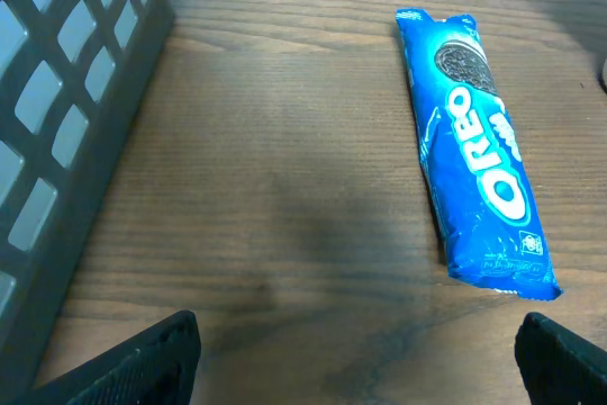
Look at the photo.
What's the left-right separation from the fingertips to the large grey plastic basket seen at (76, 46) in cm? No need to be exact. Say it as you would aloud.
eleven centimetres to the left
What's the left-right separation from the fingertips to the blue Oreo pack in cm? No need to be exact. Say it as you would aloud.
six centimetres to the right
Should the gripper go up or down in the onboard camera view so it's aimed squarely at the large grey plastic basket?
up
